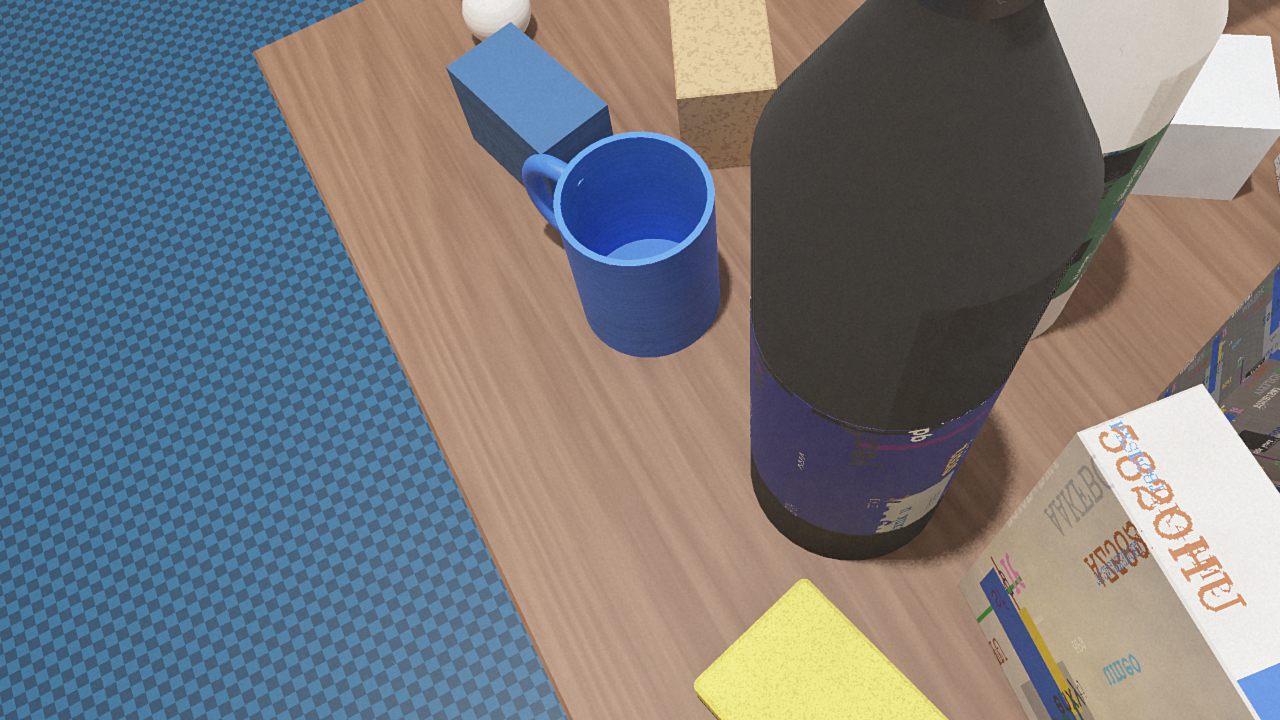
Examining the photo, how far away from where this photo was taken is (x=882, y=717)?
0.391m

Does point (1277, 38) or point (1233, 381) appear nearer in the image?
point (1233, 381)

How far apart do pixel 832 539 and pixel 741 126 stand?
0.716 ft

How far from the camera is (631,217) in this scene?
50.6cm

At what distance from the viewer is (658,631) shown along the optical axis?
0.440 m

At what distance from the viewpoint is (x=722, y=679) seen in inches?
15.87

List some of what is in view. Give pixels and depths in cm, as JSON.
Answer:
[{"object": "box", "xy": [721, 75], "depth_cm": 49.6}, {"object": "mug", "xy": [635, 221], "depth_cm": 50.9}]

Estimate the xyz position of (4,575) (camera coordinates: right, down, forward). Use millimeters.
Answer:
(-762, 259, 1202)

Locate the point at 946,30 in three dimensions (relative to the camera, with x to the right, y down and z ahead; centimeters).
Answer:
(6.0, -6.5, 19.8)

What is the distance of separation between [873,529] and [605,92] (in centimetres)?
30.4

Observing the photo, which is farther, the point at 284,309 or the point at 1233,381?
the point at 284,309

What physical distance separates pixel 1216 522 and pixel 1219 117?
0.911 feet

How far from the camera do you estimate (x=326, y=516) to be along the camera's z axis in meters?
1.194

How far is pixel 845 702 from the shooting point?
1.295ft

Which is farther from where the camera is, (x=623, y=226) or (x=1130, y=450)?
(x=623, y=226)

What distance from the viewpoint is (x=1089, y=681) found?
0.333m

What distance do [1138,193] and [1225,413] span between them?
16.7 cm

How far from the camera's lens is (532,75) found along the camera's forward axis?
51.0cm
